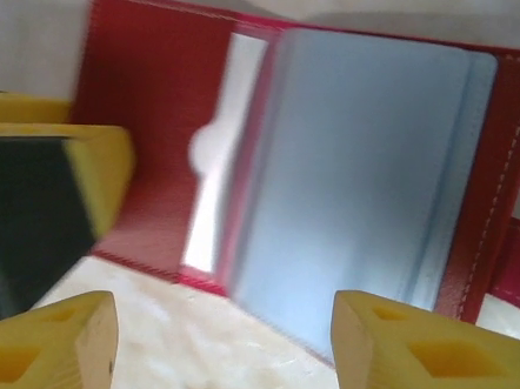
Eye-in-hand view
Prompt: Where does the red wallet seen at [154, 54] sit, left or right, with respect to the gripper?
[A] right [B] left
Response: B

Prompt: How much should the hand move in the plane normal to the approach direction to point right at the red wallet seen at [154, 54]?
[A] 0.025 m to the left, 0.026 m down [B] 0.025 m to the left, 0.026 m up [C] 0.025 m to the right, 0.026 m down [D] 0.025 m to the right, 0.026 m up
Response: B

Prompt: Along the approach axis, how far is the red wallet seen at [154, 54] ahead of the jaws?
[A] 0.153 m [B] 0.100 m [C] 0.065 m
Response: B

